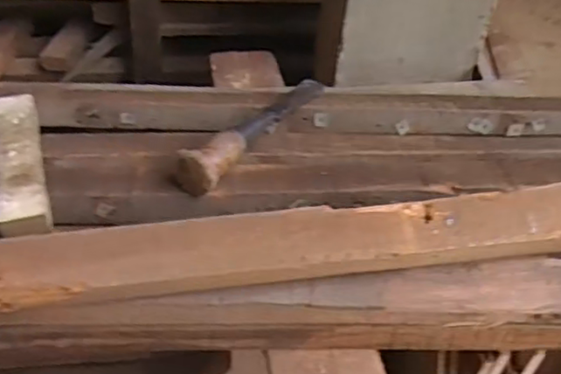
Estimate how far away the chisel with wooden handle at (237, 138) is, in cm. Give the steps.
Edges: (174, 174), (324, 91)
Physical size ≈ 19.4 cm
Apparent size = √((324 − 174)² + (174 − 91)²) = 171 px
Focal length ≈ 630 px
Depth = focal length × physical size ÷ apparent size = 630 × 19.4 ÷ 171 = 71.5 cm
